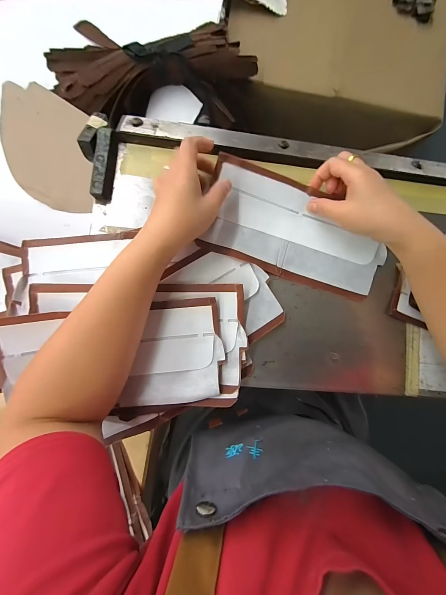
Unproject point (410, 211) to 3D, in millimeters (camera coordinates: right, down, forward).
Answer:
(181, -82, 245)

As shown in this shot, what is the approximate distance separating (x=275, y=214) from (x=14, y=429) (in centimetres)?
34.1

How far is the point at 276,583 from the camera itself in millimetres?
149

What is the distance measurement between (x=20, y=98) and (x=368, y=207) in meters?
0.57

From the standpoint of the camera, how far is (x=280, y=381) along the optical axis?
1.018 ft

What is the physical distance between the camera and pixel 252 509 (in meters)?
0.18

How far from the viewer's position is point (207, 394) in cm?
27.9

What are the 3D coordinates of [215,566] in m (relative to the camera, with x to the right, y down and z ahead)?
(-0.004, 0.168, 0.155)

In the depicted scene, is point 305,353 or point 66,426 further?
point 305,353

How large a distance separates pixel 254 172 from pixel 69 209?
1.098 ft

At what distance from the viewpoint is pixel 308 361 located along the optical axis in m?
0.32

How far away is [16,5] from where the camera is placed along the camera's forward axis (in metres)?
0.47

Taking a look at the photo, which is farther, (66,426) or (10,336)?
(10,336)

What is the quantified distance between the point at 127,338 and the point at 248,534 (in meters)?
0.18

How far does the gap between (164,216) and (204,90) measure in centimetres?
32.9

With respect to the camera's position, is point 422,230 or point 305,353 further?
point 305,353

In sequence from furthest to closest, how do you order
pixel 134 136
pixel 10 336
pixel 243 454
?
pixel 134 136, pixel 10 336, pixel 243 454

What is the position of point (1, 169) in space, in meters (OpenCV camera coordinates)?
(-0.370, -0.212, 0.452)

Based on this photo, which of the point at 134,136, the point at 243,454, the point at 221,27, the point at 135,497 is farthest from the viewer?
the point at 221,27

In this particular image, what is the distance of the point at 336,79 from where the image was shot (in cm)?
50.1

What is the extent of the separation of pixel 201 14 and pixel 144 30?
4.05 inches

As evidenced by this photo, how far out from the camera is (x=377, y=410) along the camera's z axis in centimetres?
58.1

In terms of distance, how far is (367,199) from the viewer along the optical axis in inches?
10.27
